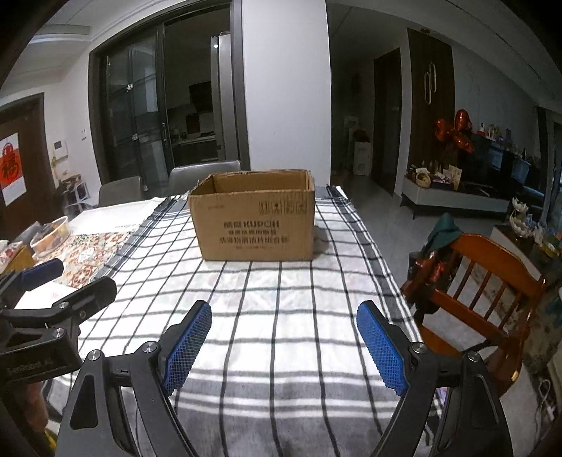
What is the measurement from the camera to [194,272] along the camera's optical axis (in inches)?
16.64

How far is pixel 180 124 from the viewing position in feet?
10.65

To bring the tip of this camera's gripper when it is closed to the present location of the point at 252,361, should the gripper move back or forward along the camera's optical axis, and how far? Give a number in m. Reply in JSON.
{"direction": "forward", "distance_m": 0.133}

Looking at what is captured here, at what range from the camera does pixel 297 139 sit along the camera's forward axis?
1424 mm

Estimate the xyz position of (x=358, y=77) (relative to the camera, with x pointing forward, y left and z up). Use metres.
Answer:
(2.737, -1.266, 2.791)

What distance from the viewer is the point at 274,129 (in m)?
1.39

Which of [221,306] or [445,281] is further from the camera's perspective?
[445,281]

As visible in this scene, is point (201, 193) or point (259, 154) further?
point (259, 154)

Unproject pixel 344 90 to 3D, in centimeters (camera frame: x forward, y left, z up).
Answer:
(294.2, -103.0, 260.2)

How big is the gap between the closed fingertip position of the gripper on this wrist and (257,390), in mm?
180

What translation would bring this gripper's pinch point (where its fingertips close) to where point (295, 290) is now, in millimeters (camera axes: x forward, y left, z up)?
(245, -19, -49)

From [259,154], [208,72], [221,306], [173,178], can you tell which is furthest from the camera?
[208,72]

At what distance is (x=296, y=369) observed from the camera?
0.25m

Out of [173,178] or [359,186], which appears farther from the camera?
[359,186]

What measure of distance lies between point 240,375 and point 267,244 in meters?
0.25

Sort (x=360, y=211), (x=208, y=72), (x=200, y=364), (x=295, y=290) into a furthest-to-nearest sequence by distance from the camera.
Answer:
(x=208, y=72) > (x=360, y=211) > (x=295, y=290) > (x=200, y=364)

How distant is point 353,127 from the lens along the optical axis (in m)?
3.26

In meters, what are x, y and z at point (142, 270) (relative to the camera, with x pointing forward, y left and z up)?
(0.429, 0.334, -0.067)

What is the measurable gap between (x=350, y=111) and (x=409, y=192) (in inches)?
78.22

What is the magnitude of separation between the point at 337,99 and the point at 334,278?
3744mm

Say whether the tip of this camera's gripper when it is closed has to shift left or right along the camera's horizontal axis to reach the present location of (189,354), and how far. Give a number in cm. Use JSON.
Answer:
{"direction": "left", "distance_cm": 4.5}

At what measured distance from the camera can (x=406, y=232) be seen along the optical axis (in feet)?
6.27

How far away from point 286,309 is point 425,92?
269.6 centimetres

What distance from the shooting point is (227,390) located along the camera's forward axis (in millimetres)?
222

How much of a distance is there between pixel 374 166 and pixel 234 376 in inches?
144.57

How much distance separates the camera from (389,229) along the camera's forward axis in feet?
6.45

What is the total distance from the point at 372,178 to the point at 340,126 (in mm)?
1056
